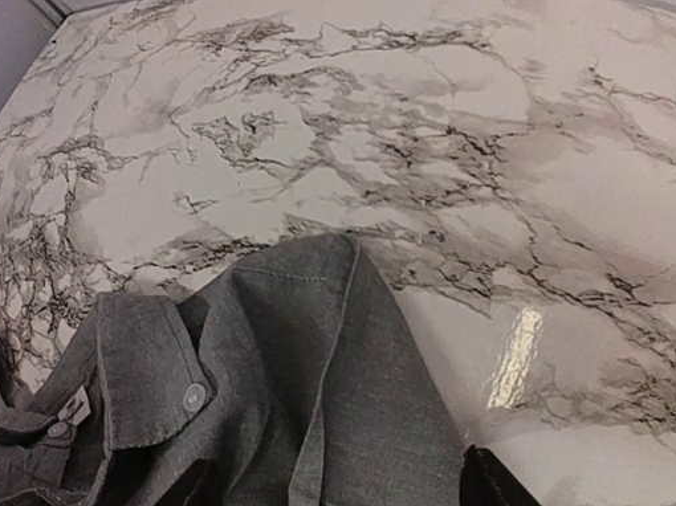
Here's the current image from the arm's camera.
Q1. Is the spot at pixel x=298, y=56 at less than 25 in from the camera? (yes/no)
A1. yes

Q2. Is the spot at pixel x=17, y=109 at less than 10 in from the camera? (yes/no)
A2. no

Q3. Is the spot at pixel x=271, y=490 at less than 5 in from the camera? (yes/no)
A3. no

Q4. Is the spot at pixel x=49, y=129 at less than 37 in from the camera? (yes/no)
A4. yes

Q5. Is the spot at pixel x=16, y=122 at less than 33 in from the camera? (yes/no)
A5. yes

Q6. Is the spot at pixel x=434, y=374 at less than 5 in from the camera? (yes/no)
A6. no

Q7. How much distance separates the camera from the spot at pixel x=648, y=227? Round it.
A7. ~7 in

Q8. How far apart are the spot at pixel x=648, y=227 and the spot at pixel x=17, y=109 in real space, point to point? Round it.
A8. ~24 in

